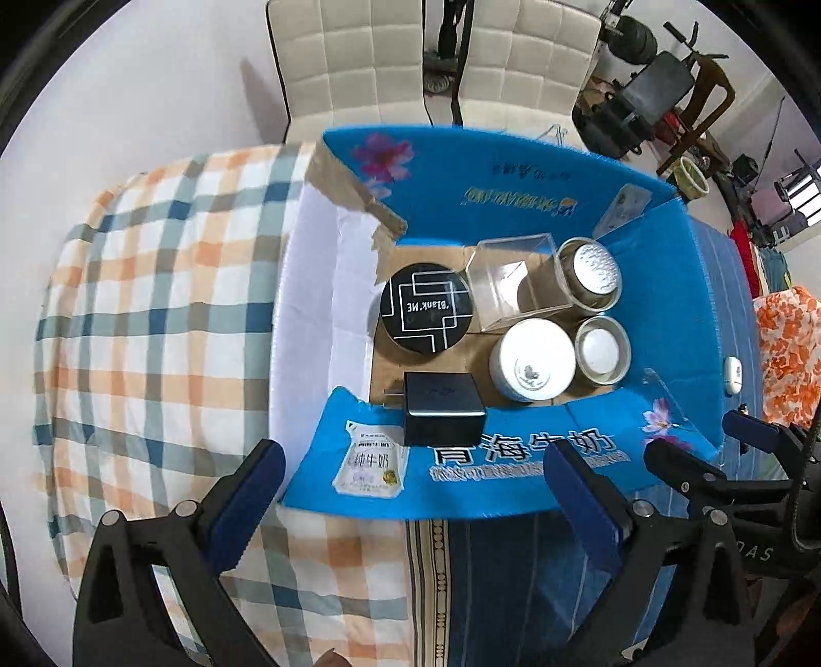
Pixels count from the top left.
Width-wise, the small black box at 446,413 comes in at 5.3 cm.
